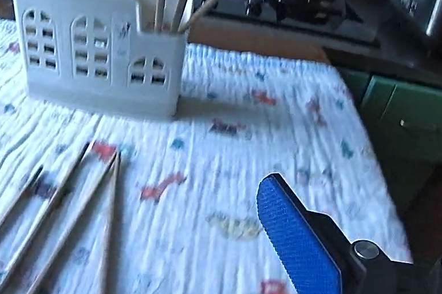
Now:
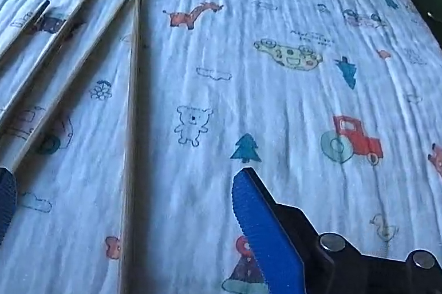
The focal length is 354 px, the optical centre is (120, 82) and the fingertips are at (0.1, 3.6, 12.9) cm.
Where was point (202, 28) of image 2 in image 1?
[166, 202]
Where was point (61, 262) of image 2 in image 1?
out of view
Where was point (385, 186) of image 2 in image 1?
out of view
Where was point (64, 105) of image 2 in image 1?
[54, 268]
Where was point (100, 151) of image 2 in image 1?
out of view
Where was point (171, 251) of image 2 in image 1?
out of view
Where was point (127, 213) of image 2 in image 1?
out of view
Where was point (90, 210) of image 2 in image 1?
out of view
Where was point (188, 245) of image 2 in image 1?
out of view
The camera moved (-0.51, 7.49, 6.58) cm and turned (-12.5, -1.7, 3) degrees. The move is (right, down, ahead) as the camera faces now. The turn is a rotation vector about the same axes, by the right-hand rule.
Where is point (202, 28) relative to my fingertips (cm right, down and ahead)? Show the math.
Same point in image 1: (166, 202)
Lens distortion: too large to triangulate
Estimated depth ≈ 24.7 cm
Right of the camera ≈ 5.9 cm
Down from the camera ≈ -3.9 cm
Offset = (right, down, depth) − fingertips = (5.9, -3.9, 24.7) − (0.1, 3.6, 12.9) = (5.8, -7.5, 11.8) cm
Between the fingers? no
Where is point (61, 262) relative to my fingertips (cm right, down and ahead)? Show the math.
Same point in image 1: out of view, so can't triangulate
Estimated depth ≈ 13.7 cm
Right of the camera ≈ -2.5 cm
Down from the camera ≈ 7.8 cm
Offset = (right, down, depth) − fingertips = (-2.5, 7.8, 13.7) − (0.1, 3.6, 12.9) = (-2.6, 4.2, 0.8) cm
Between the fingers? no
